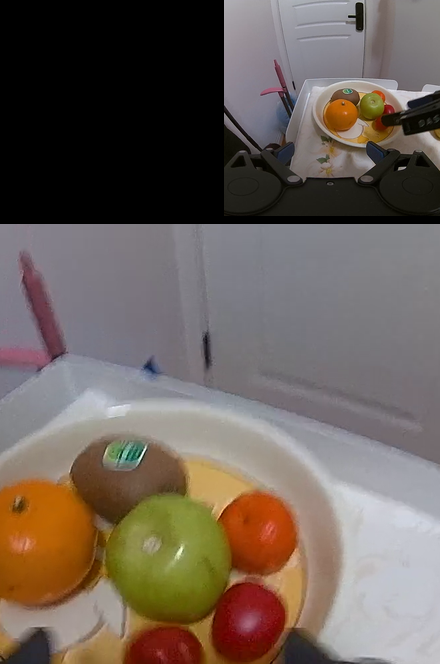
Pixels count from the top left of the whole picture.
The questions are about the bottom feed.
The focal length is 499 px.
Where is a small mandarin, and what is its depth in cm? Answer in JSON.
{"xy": [259, 532], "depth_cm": 21.5}
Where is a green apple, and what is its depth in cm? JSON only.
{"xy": [169, 557], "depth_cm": 19.2}
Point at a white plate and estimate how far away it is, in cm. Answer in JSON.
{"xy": [318, 483], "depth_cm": 23.1}
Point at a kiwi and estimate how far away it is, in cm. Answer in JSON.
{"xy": [128, 478], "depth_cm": 23.7}
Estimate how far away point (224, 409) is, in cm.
27.4
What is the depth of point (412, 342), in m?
0.964
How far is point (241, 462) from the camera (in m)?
0.270
